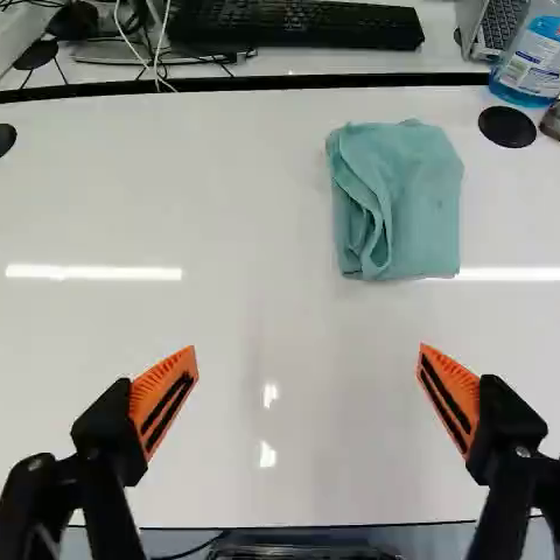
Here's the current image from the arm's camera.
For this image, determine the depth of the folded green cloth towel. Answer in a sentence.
Seen from the camera, the folded green cloth towel lies at a depth of 35.4 centimeters.
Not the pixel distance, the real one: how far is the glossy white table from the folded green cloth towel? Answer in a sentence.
The distance from the glossy white table to the folded green cloth towel is 19.2 centimeters.
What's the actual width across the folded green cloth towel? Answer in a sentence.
The folded green cloth towel is approximately 16.7 centimeters in width.
